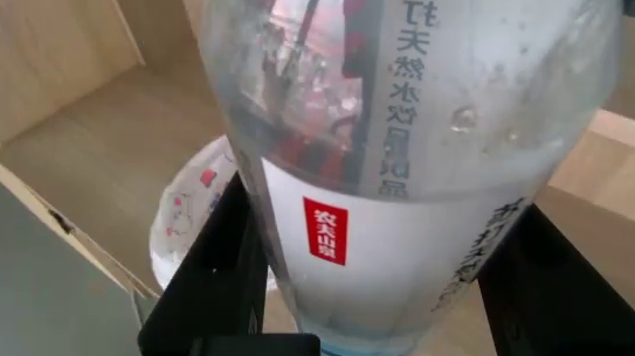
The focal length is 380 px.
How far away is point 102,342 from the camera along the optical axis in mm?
1149

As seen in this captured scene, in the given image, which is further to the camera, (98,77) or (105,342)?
(105,342)

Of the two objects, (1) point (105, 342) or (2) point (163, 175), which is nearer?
(2) point (163, 175)

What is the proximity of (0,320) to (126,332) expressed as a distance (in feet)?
1.35

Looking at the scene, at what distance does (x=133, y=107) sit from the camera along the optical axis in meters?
0.77

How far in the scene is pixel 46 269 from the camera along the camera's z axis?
1.31 m

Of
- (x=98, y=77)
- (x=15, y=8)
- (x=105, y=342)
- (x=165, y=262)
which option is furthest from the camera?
(x=105, y=342)

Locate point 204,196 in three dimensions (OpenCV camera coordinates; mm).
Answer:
(-166, 27, 569)

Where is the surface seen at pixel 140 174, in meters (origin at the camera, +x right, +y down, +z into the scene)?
(-0.299, -0.006, 0.658)

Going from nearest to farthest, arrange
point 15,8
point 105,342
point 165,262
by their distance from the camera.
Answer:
point 165,262 → point 15,8 → point 105,342

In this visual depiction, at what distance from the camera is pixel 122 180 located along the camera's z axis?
0.65m

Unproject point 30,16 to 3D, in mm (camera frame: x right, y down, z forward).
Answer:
(-483, -273, 651)

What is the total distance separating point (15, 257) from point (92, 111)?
36.40 inches

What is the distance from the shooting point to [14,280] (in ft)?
4.24

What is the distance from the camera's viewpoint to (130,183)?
2.119 feet

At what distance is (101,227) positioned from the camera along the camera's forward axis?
1.945 feet

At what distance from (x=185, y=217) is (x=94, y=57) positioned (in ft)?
1.50

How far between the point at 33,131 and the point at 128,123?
0.17 metres

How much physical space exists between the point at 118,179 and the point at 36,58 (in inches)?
10.86

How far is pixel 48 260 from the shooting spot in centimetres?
132.7

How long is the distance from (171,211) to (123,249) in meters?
0.12

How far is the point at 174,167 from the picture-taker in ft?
2.18

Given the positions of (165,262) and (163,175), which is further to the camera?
(163,175)
